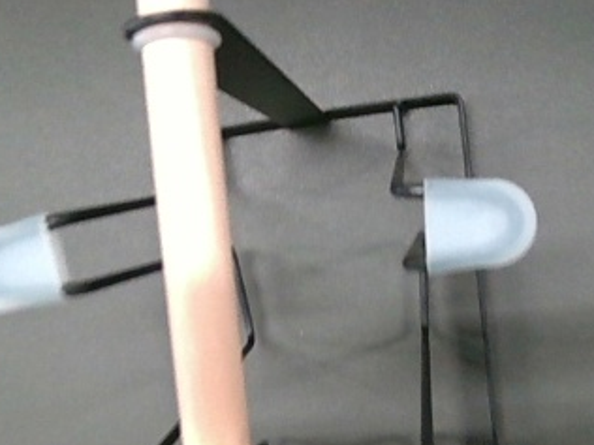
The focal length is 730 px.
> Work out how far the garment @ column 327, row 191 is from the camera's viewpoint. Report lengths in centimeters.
I can't see the garment here.
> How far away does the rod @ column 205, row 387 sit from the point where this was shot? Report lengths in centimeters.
14.4 centimetres.
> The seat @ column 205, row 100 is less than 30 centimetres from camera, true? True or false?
The camera can't see the seat from here.
